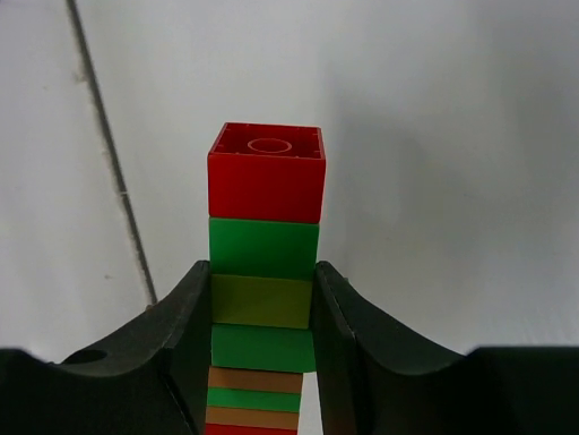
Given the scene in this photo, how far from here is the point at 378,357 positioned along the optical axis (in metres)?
0.074

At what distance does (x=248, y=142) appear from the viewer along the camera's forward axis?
0.140 metres

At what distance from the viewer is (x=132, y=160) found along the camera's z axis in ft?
1.103

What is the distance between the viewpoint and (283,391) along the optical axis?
0.152 meters

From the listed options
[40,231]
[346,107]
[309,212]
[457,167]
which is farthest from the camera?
[40,231]

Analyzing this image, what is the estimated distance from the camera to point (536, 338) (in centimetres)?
20.3

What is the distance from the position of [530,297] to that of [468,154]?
0.227 feet

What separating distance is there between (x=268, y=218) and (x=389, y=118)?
124 mm

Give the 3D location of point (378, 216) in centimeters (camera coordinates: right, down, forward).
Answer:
(4.6, 0.0, 23.5)

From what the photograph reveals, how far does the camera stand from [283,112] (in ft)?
0.846

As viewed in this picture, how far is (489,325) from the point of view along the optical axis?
21.3cm

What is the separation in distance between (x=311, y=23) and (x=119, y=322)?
27.6 cm

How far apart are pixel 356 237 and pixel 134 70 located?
20.8cm

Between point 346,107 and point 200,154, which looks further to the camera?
point 200,154

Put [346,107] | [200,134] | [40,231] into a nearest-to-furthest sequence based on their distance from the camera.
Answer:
[346,107] → [200,134] → [40,231]

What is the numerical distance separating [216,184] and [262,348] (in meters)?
0.058

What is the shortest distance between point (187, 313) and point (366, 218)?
0.154 m

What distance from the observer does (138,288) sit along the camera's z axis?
13.66 inches

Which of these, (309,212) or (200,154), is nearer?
(309,212)

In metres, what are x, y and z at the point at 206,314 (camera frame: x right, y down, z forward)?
(-0.023, 0.027, 0.122)

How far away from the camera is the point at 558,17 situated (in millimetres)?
182

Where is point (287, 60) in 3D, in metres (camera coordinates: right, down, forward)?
(-0.001, -0.089, 0.252)

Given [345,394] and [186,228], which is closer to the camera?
[345,394]
